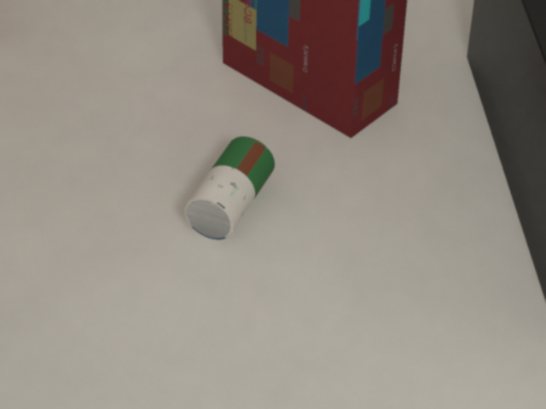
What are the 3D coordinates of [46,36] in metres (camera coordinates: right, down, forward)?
(-0.127, -0.094, 0.863)

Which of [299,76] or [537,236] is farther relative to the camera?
[299,76]

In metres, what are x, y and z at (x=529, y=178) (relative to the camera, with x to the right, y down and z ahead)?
(0.122, -0.012, 0.736)

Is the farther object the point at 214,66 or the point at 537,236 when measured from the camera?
the point at 214,66

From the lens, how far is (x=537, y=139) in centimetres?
71.6

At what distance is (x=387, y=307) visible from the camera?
71.8cm

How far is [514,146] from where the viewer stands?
0.760 meters

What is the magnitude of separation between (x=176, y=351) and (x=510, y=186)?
0.195 meters

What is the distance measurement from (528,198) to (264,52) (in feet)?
0.547

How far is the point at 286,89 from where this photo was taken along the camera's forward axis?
819mm

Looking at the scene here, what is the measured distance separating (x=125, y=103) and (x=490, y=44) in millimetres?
195

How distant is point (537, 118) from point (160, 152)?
7.78 inches

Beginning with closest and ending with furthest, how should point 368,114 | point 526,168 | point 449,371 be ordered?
point 449,371 < point 526,168 < point 368,114

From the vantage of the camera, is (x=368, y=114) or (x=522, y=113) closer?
(x=522, y=113)

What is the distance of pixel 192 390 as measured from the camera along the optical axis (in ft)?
2.229

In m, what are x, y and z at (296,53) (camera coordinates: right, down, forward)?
(0.012, -0.078, 0.797)

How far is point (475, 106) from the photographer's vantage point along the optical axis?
2.704ft

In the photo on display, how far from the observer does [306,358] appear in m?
0.694

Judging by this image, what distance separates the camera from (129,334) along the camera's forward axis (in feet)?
2.305

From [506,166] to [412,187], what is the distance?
1.92 inches

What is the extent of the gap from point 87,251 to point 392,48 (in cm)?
18.8

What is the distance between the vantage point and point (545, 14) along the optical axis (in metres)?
0.721

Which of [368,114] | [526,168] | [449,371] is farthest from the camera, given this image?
[368,114]
